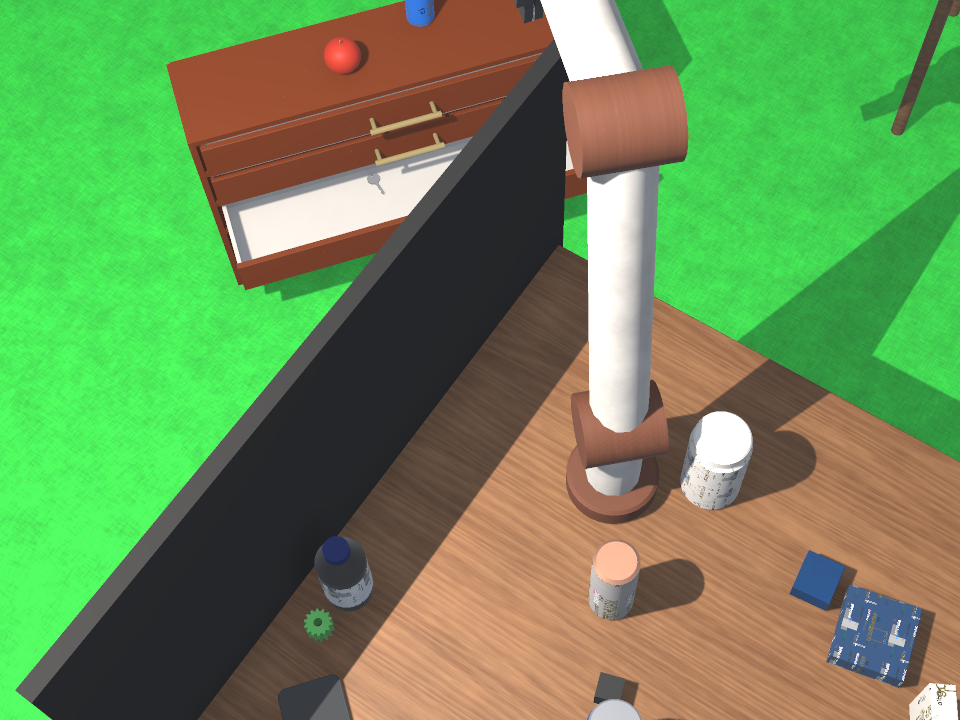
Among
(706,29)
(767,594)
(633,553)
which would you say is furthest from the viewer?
(706,29)

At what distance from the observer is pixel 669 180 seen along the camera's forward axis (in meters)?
3.019

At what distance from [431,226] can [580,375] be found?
40.9cm

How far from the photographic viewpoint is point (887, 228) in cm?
294.2

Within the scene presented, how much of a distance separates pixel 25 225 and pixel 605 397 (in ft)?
6.353

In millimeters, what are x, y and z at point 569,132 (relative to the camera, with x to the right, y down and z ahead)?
(80, -203, 1235)

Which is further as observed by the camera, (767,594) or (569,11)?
(767,594)

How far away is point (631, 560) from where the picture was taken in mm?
1520

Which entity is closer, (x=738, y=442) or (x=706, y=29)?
(x=738, y=442)

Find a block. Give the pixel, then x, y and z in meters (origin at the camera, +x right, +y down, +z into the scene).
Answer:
(817, 580), at (0.393, 0.257, 1.613)

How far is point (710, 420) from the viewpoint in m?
1.594

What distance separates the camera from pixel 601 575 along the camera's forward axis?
4.970 ft

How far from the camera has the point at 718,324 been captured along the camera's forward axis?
284.6 cm

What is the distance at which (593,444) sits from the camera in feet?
4.990

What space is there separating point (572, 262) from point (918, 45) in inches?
66.34

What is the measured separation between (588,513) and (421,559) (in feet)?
0.686

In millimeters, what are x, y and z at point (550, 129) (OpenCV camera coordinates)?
(82, -269, 1617)

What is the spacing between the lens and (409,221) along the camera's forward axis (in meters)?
1.431

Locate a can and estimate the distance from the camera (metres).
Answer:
(613,579), 1.511 metres
